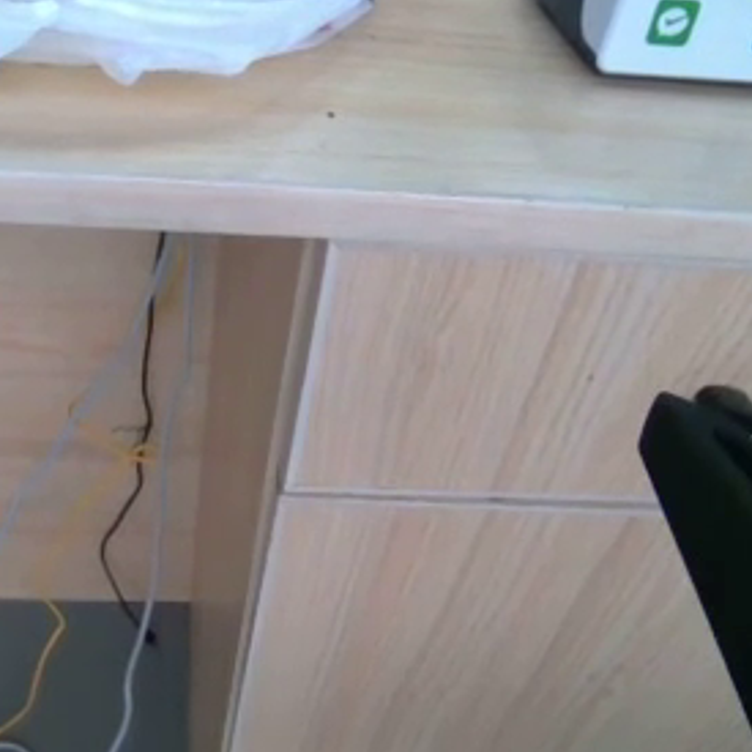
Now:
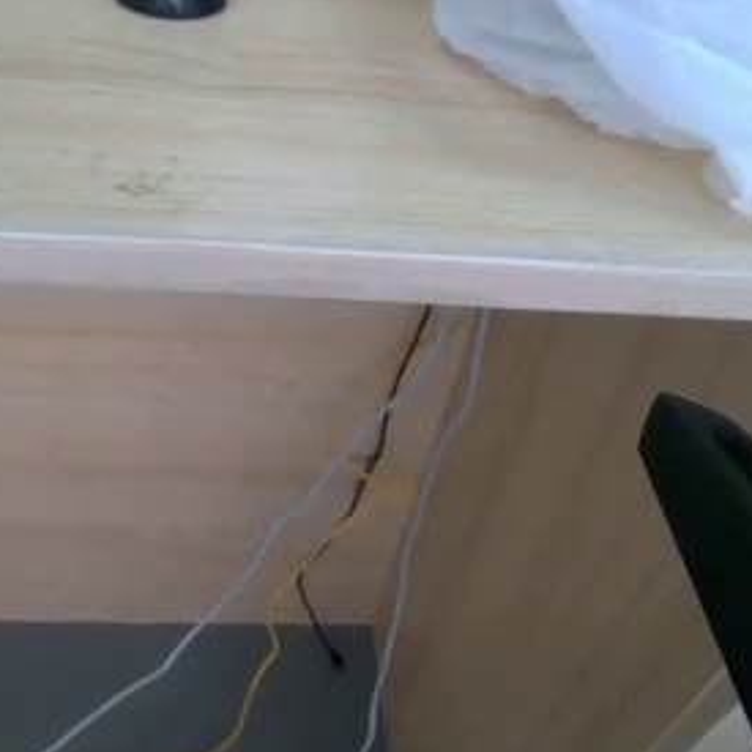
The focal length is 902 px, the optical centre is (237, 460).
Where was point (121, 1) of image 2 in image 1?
out of view
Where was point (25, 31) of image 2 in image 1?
out of view
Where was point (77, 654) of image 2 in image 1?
out of view
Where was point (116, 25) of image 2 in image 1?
out of view
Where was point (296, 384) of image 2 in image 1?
[47, 352]
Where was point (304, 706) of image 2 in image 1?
[106, 682]
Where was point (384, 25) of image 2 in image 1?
out of view
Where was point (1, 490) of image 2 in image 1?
out of view
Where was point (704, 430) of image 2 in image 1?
on the gripper
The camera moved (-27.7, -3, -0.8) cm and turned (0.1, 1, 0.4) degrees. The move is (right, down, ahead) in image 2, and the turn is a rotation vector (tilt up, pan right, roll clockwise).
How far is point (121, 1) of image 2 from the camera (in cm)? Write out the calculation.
Match in image 1: out of view, so can't triangulate
Depth by eye ~ 38.7 cm
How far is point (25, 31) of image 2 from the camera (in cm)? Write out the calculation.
Match in image 1: out of view, so can't triangulate
Depth by eye ~ 36.3 cm
